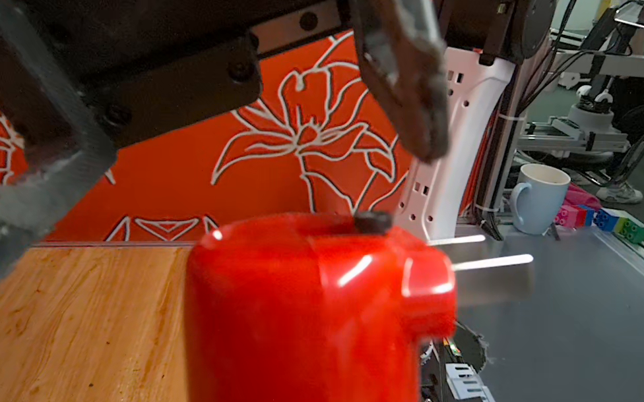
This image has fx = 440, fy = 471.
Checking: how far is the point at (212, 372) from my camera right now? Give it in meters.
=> 0.060
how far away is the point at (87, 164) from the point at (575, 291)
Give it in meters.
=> 0.738
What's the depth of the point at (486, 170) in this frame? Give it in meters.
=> 0.818
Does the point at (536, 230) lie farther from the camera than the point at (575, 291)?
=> Yes.
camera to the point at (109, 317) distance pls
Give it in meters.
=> 0.562
